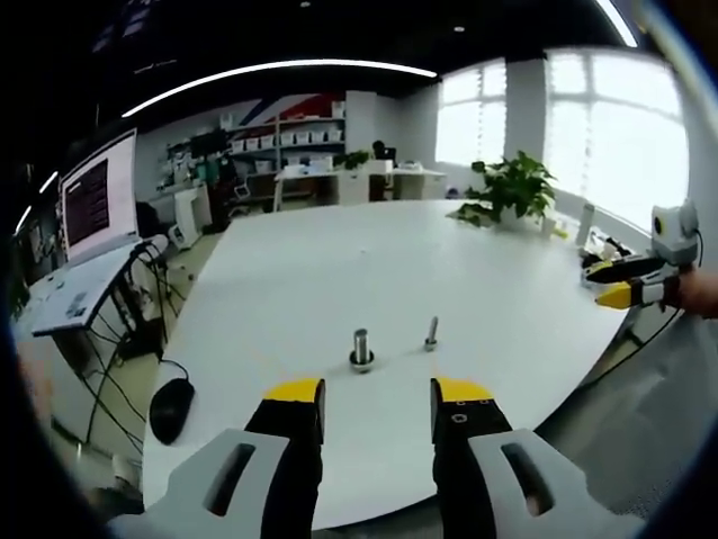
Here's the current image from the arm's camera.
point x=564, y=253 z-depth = 672mm
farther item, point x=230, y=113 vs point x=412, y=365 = point x=230, y=113
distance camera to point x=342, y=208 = 1114mm
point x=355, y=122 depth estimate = 4527mm
